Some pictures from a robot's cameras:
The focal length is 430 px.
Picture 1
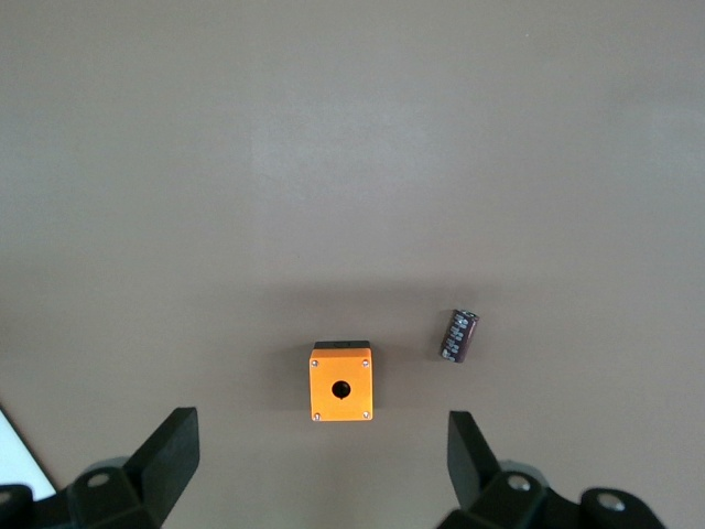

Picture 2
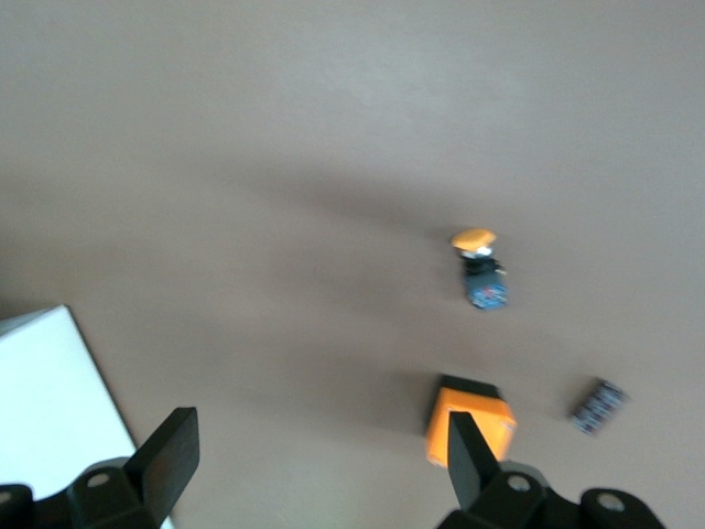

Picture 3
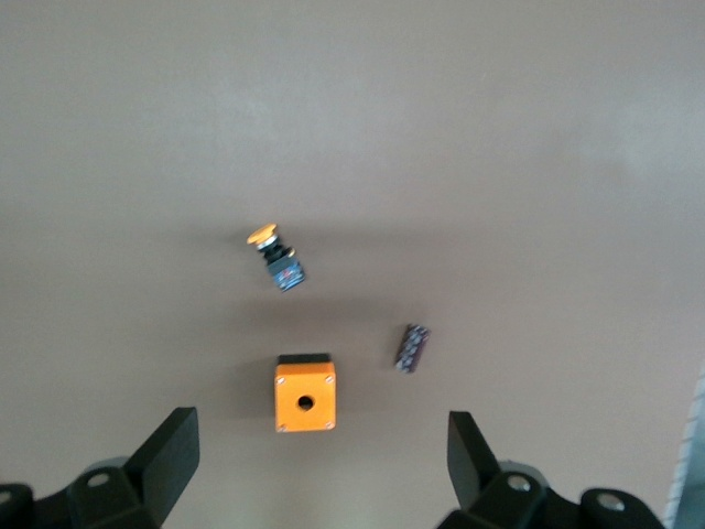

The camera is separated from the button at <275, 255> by 0.52 m.
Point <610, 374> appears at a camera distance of 0.66 m.
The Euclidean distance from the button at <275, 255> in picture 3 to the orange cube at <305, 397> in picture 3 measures 0.19 m.
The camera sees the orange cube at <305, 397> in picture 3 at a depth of 0.54 m.
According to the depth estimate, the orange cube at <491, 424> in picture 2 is 0.45 m from the camera.
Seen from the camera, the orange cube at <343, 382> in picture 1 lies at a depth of 0.51 m.
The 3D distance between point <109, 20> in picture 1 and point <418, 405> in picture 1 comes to 0.60 m.
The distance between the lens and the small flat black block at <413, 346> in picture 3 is 0.58 m.
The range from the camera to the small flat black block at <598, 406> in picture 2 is 0.49 m.
